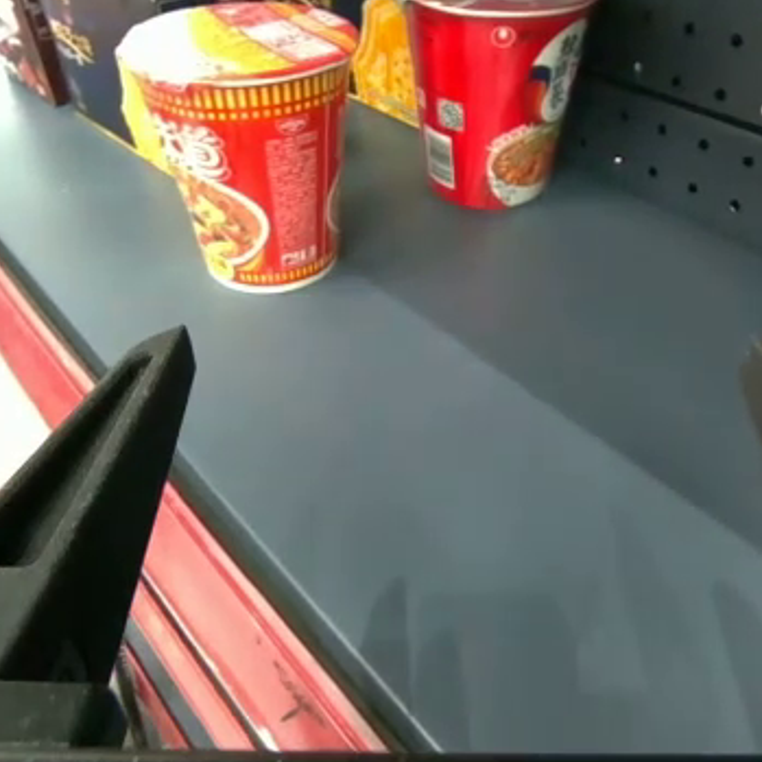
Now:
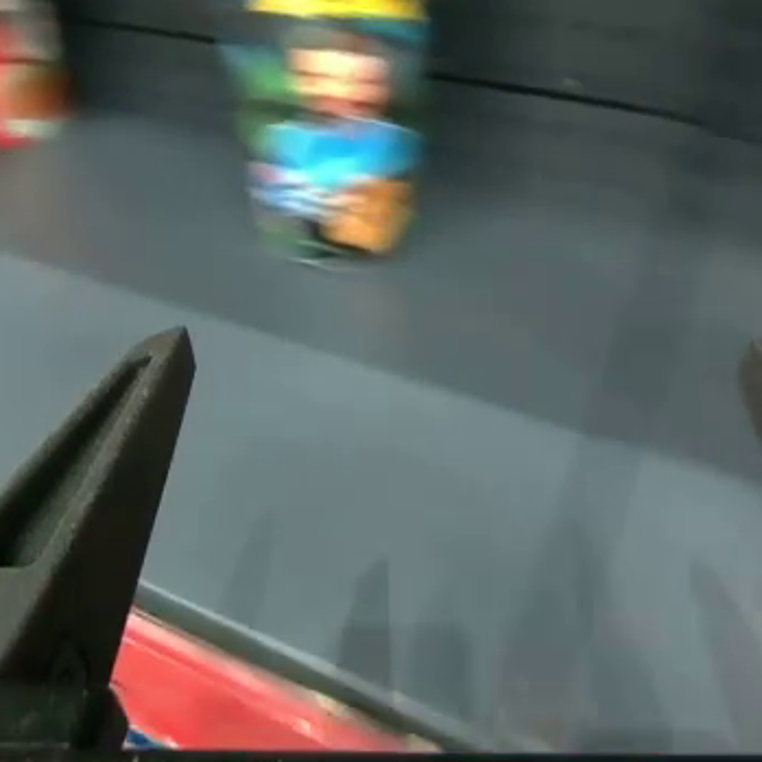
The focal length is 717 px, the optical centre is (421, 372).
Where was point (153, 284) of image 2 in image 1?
[657, 445]
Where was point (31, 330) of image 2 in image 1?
[516, 474]
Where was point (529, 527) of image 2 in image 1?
out of view
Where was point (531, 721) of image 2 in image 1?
out of view
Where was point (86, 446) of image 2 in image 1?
on the gripper
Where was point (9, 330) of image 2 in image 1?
[490, 466]
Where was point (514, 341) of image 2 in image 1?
out of view
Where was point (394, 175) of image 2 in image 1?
out of view
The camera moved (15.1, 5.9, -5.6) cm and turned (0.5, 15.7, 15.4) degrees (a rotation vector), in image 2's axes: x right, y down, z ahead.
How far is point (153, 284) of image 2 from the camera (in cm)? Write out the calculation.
In image 1: (657, 445)
Lens distortion: small
Without the rotation = (657, 445) rotated by (-0.5, -15.7, -15.4) degrees = (466, 411)
Parallax in x = 466 - 153 = 313 px
Pixels from centre = 466 - 421 = 45 px
Depth = (focal length × move right - pixels from centre × move ahead) / parallax = (717 × 15.1 - 45 × (-5.6)) / 313 = (10826.7 - (-252)) / 313 = 11078.7 / 313 = 35.4 cm
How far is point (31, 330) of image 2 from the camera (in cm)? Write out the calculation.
In image 1: (516, 474)
Lens distortion: small
Without the rotation = (516, 474) rotated by (-0.5, -15.7, -15.4) degrees = (345, 477)
Parallax in x = 345 - 31 = 314 px
Pixels from centre = 345 - 421 = -76 px
Depth = (focal length × move right - pixels from centre × move ahead) / parallax = (717 × 15.1 - (-76) × (-5.6)) / 314 = (10826.7 - 425.6) / 314 = 10401.1 / 314 = 33.1 cm
